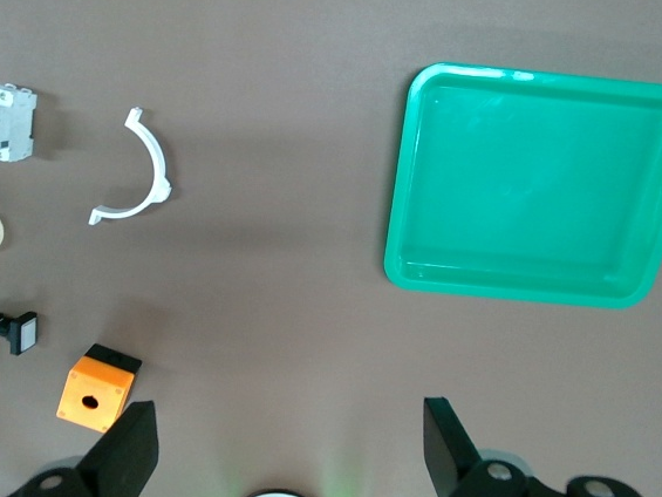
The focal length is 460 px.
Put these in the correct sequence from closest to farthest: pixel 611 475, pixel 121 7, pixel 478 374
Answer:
pixel 121 7 < pixel 478 374 < pixel 611 475

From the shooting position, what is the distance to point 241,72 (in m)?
0.500

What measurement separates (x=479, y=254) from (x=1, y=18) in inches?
24.13

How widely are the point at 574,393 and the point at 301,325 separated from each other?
398 millimetres

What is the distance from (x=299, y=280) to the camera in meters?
0.586

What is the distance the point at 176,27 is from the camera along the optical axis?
48.5cm

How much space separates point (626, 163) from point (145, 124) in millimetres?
566

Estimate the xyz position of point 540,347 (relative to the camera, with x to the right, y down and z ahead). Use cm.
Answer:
(28.4, 13.4, 61.9)

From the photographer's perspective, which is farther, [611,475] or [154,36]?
[611,475]

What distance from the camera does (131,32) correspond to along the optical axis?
48.6cm

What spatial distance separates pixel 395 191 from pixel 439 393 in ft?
1.005

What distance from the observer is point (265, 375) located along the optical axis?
634 millimetres

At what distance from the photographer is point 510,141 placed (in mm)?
528

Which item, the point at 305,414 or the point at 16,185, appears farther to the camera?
the point at 305,414

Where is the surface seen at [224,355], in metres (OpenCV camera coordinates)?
(-0.147, 0.148, 0.623)

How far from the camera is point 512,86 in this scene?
49.5 centimetres

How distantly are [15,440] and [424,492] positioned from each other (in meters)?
0.630

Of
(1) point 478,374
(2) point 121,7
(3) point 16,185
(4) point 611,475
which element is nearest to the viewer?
(2) point 121,7

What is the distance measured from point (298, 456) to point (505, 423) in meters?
0.309

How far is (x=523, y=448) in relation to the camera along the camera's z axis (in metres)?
0.677

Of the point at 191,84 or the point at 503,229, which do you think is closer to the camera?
the point at 191,84

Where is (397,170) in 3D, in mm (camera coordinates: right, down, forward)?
(75, -88, 514)

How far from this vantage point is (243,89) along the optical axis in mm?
507
